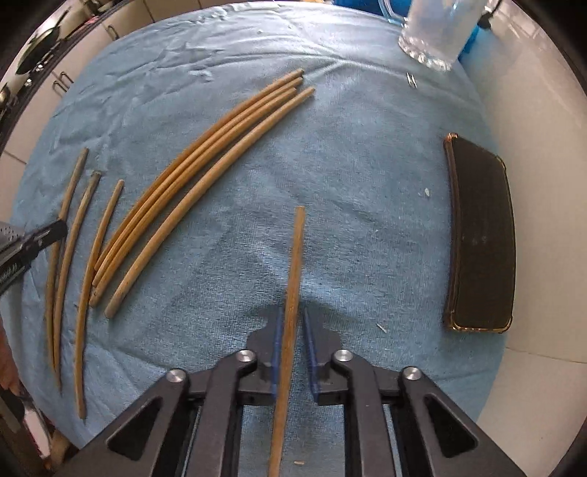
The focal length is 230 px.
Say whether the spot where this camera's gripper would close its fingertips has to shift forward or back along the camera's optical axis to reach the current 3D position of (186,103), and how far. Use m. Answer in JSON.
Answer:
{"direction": "forward", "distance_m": 0.022}

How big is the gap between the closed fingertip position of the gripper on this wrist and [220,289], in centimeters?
4.5

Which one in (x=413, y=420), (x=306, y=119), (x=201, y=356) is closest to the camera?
(x=413, y=420)

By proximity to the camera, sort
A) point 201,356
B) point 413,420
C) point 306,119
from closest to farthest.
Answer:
point 413,420, point 201,356, point 306,119

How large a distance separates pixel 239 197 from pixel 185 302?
0.07 metres

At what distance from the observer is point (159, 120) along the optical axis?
150mm

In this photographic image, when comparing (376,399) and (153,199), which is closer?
(376,399)

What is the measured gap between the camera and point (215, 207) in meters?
0.14

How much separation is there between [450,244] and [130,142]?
0.28 meters

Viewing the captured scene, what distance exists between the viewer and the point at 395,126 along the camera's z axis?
145 millimetres

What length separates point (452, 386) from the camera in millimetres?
115

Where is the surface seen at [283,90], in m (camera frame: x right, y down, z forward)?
(-0.004, -0.131, 0.147)

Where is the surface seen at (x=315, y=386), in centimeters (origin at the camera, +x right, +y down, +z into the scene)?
(0.9, 4.8, 7.0)

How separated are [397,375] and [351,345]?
55 mm

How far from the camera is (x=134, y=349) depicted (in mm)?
124

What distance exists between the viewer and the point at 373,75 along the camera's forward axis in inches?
6.06

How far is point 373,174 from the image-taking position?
0.14 metres

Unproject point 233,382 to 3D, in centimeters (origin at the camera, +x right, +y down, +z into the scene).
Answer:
(-1.9, 4.4, 6.6)

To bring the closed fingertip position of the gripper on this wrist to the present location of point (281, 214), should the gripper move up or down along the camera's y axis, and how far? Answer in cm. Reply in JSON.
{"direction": "up", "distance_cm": 6.0}

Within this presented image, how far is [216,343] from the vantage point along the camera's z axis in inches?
4.91

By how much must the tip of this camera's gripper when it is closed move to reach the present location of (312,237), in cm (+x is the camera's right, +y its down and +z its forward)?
(1.3, -4.6, 0.4)

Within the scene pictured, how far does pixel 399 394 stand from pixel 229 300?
0.338 feet

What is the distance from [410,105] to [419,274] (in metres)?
0.15

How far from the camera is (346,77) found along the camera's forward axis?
0.15 metres

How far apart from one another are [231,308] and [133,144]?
0.550 feet

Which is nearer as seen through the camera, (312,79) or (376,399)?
(376,399)
